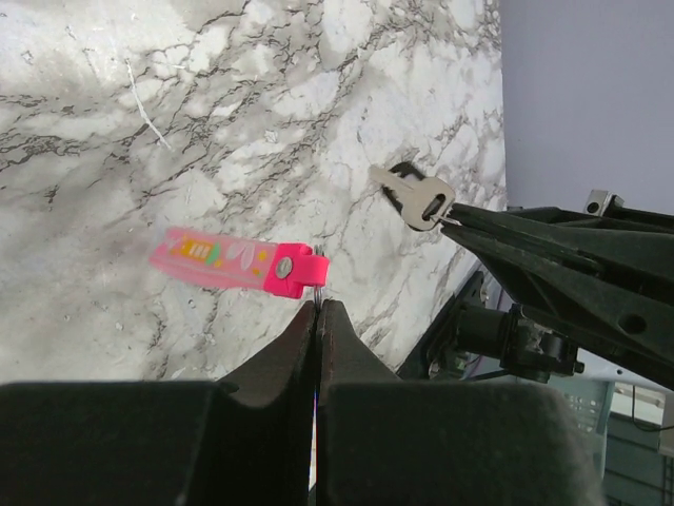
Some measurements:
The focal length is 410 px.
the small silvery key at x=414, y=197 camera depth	7.1 inches
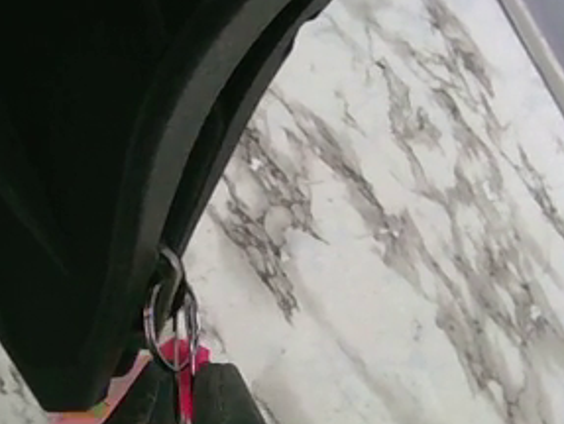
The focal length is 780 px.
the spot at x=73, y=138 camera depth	4.4 inches
